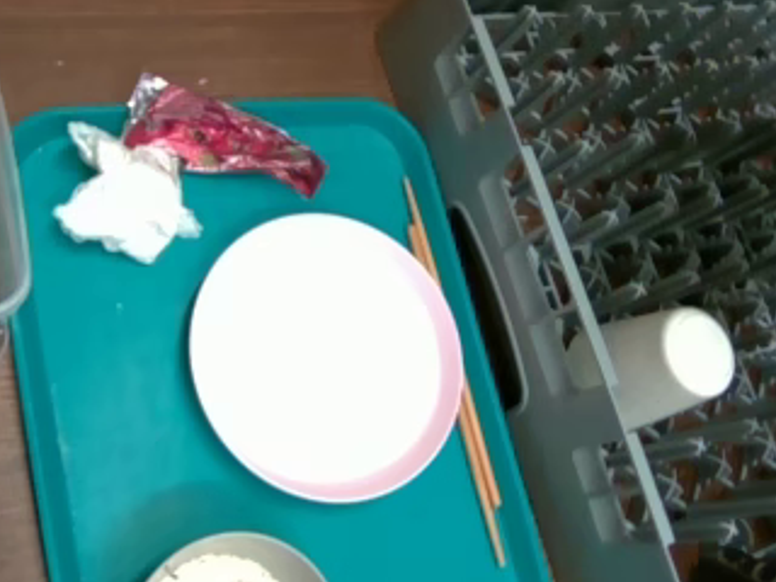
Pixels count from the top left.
Question: If the pale pink plate at pixel (323, 323) were slid to the white tissue, which way would it move in the image, down or up?
Answer: Up.

Question: To get to the pale pink plate at pixel (323, 323) in this view, which way must the white tissue slide, left or right?
Answer: Right.

Question: Without moving the red wrapper, would the gripper need to be moved left to get in line with it? True or false?
Answer: True.

Question: Starting at the red wrapper in the picture, would you move down or up to reach the pale pink plate at pixel (323, 323)?
Answer: Down.

Question: Assess: does a 0.3 metres forward motion of the gripper leave the fingertips short of the pale pink plate at pixel (323, 323)? True or false?
Answer: True.

